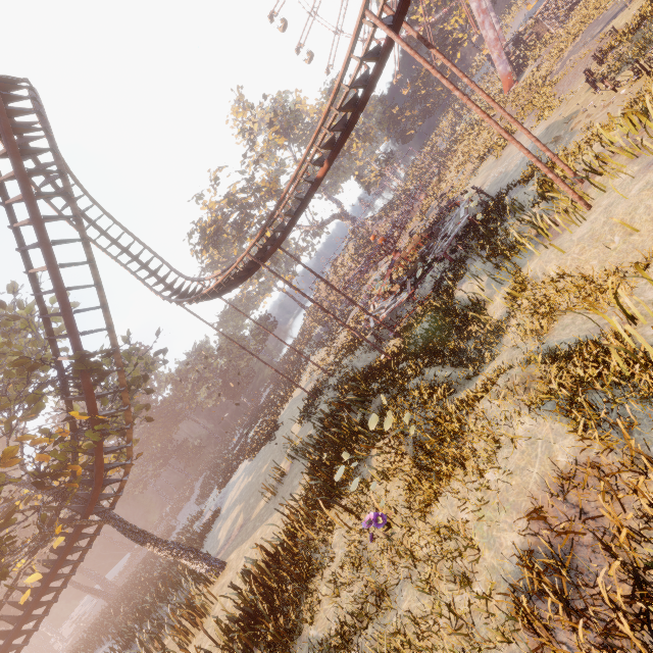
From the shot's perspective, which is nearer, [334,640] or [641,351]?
[641,351]

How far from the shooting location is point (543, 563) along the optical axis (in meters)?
4.60

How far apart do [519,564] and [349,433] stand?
10.0 metres

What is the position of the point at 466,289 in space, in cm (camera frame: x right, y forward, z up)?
(679, 1580, 180)

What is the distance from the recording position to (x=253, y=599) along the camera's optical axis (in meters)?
10.4

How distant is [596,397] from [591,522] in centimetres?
201

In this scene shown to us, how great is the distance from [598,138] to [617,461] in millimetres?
15387

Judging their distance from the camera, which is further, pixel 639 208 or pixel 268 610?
pixel 268 610

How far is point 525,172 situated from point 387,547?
19299 millimetres

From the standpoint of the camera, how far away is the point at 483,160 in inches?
1124

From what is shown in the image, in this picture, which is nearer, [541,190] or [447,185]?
[541,190]

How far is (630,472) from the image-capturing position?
4379 mm

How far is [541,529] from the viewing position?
15.4 ft

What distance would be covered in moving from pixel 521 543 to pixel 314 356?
32.8 m

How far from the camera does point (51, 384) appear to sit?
48.6 ft

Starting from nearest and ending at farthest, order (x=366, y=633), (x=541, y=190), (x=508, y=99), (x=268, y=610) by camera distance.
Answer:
(x=366, y=633) < (x=268, y=610) < (x=541, y=190) < (x=508, y=99)

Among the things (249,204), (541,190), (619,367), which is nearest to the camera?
(619,367)

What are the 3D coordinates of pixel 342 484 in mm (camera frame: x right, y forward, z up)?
(576, 11891, -5741)

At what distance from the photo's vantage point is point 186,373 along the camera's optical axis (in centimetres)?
6550

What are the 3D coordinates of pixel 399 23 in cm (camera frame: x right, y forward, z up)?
(231, 1034, 958)

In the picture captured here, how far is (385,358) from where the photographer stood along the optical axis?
19.4 meters

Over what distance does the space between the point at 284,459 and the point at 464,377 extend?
49.8 ft

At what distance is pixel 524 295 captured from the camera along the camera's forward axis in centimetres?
1116
